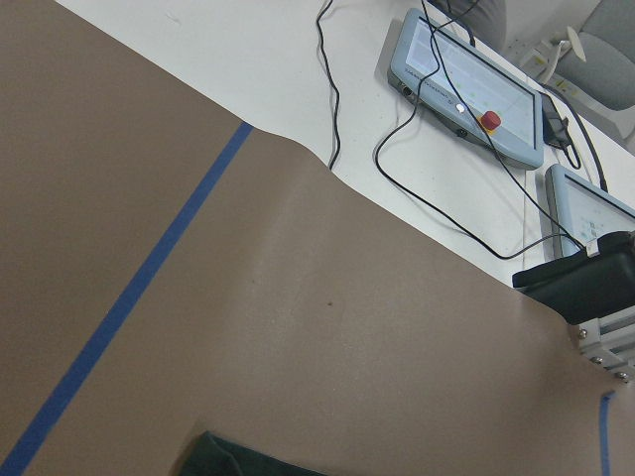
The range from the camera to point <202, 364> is 27.7 centimetres.
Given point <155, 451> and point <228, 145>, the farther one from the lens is point <228, 145>.
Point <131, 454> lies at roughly 23.8 centimetres from the camera.
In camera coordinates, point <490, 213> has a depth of 67.3 centimetres.
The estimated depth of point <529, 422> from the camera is 37.2 centimetres.
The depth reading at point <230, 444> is 26.0 centimetres.
